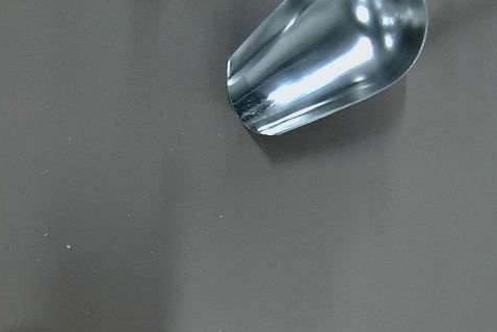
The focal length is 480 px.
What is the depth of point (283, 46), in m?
0.347
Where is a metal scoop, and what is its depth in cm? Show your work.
Location: (336, 43)
Endpoints: (228, 87), (424, 2)
Span in the image = √((424 - 228)² + (87 - 2)²) = 214 px
Real span ≈ 14.8 cm
Depth = focal length · real span / span in the image = 480 · 14.8 / 214 = 33.2 cm
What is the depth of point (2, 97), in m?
0.371
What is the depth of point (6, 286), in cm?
36.6
